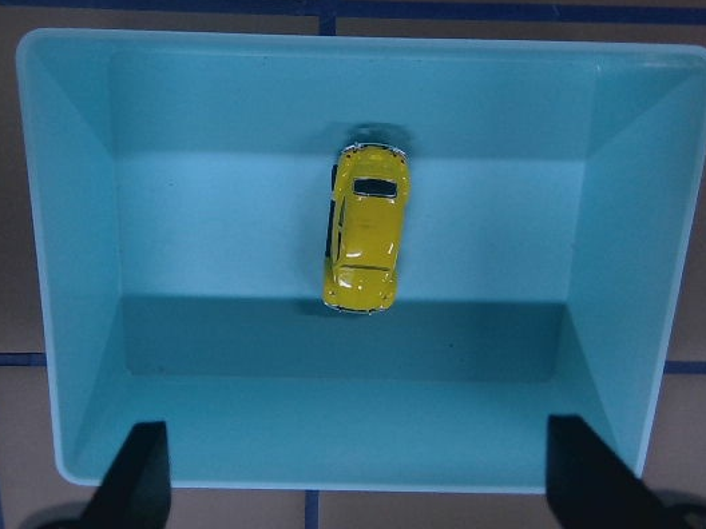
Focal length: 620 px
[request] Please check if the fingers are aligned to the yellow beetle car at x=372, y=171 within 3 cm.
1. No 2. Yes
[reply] 1
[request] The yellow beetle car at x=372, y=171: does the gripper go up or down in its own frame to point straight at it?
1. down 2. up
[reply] 2
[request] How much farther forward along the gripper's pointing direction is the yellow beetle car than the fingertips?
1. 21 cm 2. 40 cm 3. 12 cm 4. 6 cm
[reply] 1
